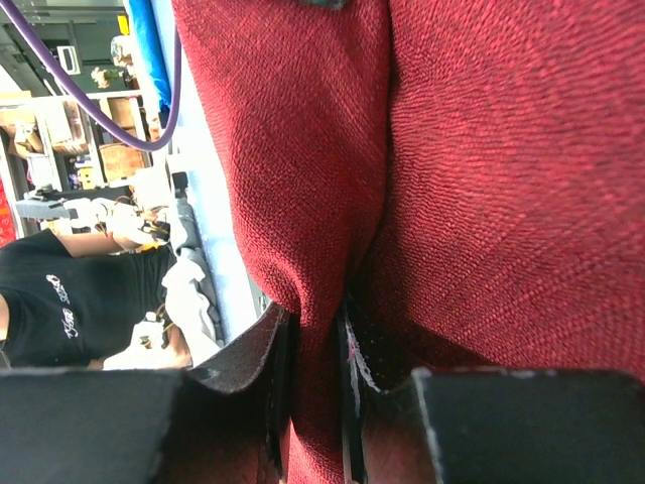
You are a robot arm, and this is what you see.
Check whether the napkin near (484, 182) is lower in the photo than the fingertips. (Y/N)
N
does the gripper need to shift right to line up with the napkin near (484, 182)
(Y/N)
Y
